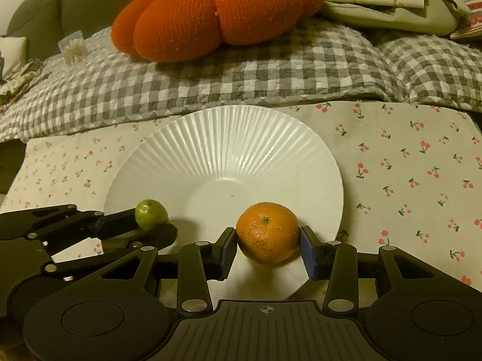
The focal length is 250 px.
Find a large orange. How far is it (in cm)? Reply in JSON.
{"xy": [267, 228], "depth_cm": 13.1}
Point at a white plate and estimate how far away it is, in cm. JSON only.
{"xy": [216, 162], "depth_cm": 25.1}
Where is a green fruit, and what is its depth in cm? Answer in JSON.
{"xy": [149, 215], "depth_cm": 17.0}
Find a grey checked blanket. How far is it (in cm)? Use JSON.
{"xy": [322, 61], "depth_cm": 30.8}
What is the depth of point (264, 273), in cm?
16.3
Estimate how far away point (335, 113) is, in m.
0.275
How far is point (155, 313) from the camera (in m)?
0.050
